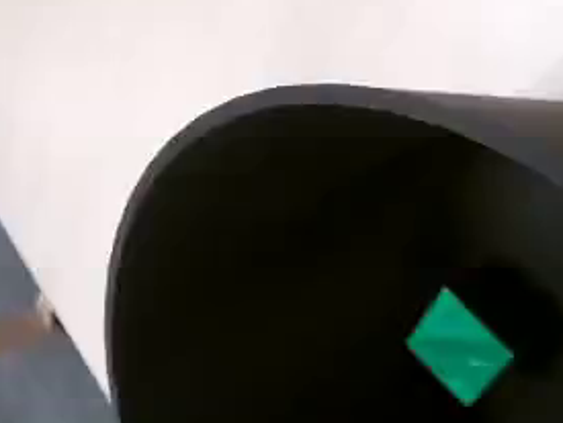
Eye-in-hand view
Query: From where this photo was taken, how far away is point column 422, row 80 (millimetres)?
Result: 198
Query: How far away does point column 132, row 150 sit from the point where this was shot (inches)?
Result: 11
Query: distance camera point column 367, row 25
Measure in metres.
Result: 0.21
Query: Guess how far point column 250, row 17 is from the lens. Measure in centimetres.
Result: 23
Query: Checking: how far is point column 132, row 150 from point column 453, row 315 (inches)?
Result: 6
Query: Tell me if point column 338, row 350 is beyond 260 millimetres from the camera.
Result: no
